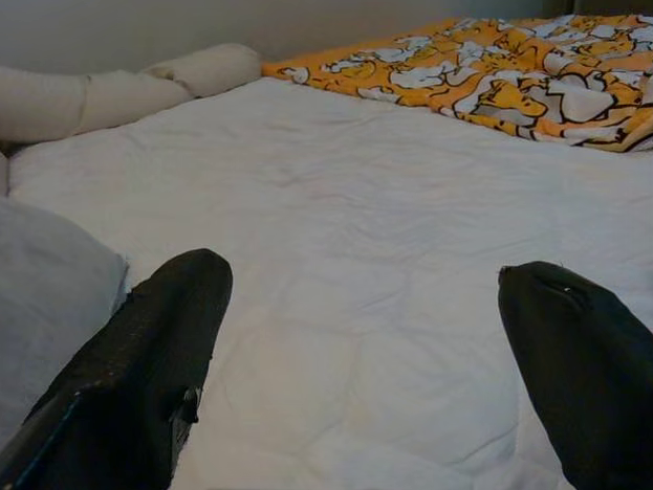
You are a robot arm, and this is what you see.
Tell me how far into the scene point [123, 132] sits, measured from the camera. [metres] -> Somewhere near 0.97 m.
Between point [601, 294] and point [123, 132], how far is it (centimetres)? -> Close to 106 cm.
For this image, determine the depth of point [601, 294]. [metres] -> 0.08 m, roughly.
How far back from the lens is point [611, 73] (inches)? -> Roughly 29 in.
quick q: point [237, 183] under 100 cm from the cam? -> Yep.
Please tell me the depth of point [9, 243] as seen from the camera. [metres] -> Close to 0.34 m.
